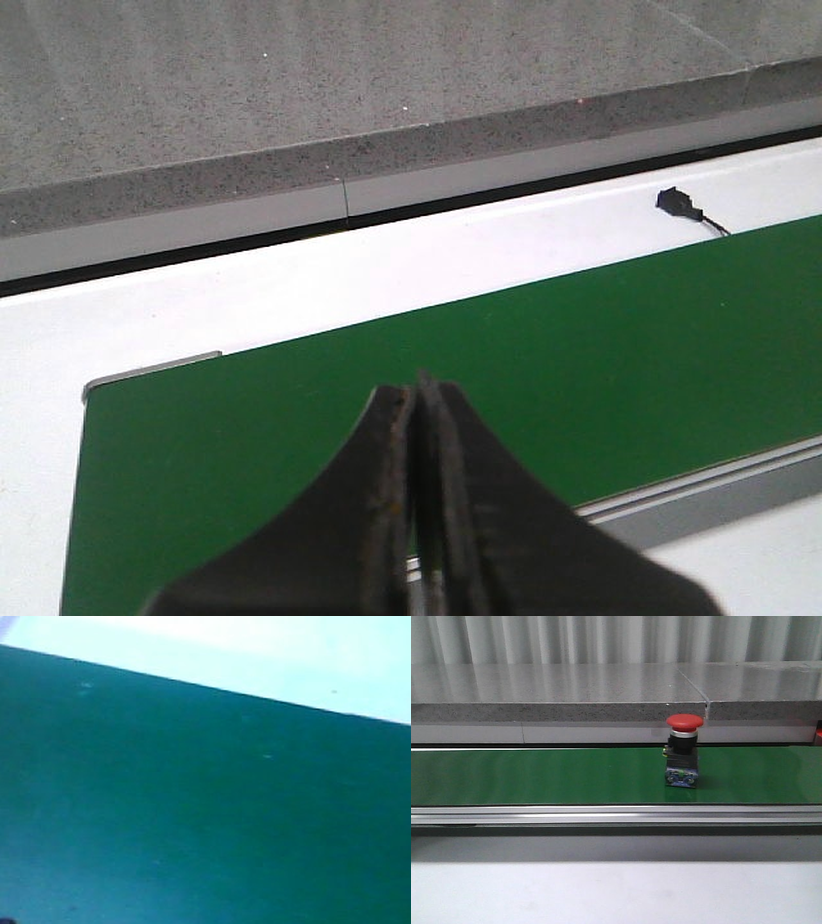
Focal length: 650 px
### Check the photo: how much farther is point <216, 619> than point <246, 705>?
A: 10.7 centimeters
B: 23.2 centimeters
A: 10.7 centimeters

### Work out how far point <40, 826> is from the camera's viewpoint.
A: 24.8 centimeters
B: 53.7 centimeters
A: 24.8 centimeters

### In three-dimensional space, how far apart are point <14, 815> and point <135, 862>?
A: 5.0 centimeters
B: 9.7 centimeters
A: 5.0 centimeters

